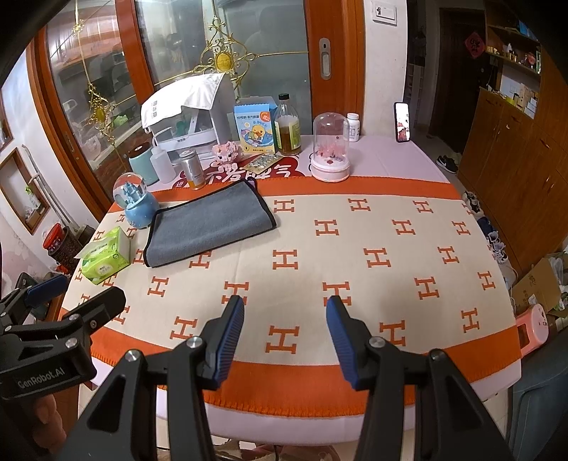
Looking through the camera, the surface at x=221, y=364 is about 78 mm away.
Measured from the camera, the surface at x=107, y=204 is 1089 mm away.
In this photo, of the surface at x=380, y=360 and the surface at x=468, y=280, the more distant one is the surface at x=468, y=280.
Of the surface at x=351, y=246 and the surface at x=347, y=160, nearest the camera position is the surface at x=351, y=246.
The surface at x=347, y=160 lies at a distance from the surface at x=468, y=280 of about 411 mm.
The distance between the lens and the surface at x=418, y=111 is 2360 mm.
